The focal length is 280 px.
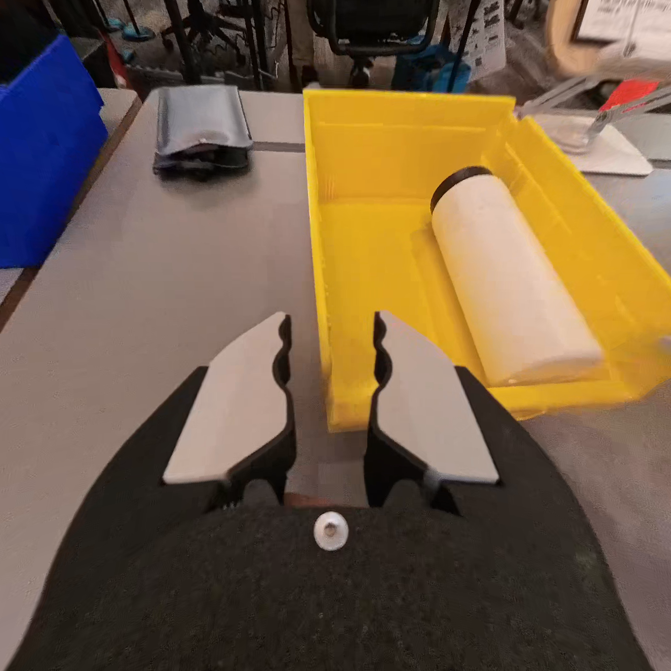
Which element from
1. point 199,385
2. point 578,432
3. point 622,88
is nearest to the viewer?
point 199,385

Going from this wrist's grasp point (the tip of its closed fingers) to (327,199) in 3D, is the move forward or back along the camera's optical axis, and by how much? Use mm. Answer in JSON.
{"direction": "forward", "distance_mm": 193}

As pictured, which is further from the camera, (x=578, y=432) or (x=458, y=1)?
(x=458, y=1)

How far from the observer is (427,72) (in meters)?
1.547

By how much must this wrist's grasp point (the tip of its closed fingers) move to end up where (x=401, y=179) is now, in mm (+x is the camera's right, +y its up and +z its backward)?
(78, 172, -184)

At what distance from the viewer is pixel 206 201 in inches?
13.10

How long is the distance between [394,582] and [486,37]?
8.522 ft

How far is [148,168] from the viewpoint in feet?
1.171

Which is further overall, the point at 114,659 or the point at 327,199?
the point at 327,199

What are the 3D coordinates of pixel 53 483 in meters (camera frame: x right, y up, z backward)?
(-0.186, -0.098, -0.186)

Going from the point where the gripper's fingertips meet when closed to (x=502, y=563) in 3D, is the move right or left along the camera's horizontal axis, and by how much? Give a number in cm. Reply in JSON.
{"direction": "right", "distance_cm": 2.8}

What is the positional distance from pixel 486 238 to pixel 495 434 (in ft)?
0.689

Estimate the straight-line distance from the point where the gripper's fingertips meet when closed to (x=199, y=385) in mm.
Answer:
75

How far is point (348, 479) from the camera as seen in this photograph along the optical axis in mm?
198

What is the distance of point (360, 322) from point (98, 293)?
24.4 centimetres

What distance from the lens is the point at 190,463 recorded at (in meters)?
0.064

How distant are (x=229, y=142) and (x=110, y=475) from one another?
1.261ft

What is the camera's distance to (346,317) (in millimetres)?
261

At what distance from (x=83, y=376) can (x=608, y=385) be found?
0.381 meters

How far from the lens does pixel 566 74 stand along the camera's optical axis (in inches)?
11.86

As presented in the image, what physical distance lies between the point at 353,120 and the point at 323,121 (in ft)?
0.097

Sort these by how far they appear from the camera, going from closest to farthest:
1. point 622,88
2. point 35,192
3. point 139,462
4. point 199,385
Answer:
1. point 139,462
2. point 199,385
3. point 35,192
4. point 622,88

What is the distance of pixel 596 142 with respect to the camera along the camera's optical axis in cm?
44.9

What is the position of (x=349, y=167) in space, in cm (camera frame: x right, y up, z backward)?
(1.6, 18.6, -31.3)

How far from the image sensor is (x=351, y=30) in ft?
4.043

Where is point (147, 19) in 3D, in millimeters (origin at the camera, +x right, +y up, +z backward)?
(-1639, 2756, -2457)
